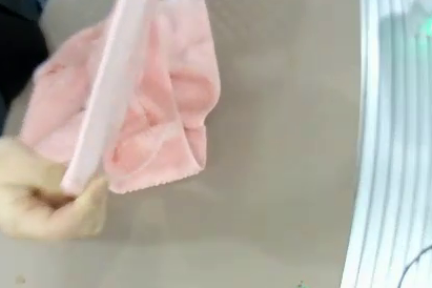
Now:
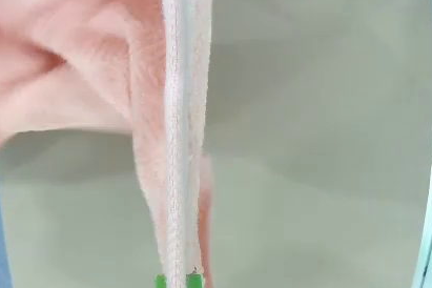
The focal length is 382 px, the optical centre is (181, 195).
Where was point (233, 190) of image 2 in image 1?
[179, 199]
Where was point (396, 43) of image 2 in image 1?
[324, 98]
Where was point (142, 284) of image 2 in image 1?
[89, 273]
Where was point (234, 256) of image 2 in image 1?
[171, 257]
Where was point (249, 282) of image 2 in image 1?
[181, 283]
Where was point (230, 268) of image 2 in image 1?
[166, 268]
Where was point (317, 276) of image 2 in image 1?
[243, 286]
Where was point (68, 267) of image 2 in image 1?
[32, 250]
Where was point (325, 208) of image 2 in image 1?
[253, 223]
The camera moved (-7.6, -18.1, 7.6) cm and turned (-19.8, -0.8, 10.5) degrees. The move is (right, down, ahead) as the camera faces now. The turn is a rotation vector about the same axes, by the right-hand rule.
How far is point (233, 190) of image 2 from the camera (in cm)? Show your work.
In image 1: (179, 199)
Lens distortion: small
With the camera's turn undone = (179, 199) rotated by (19.8, 0.8, -10.5) degrees = (173, 63)
Shift in y = 63 - 190 = -127 px
Pixels from centre = 63 - 195 = -132 px
Depth = (focal length × move down - pixels from centre × move ahead) / shift = (382 × (-18.1) - (-132) × 7.6) / (-127) = (-6914.2 - (-1003.2)) / (-127) = -5911 / (-127) = 46.5 cm
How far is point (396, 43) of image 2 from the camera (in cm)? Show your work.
In image 1: (324, 98)
Lens distortion: too large to triangulate
Depth ≈ 37.9 cm
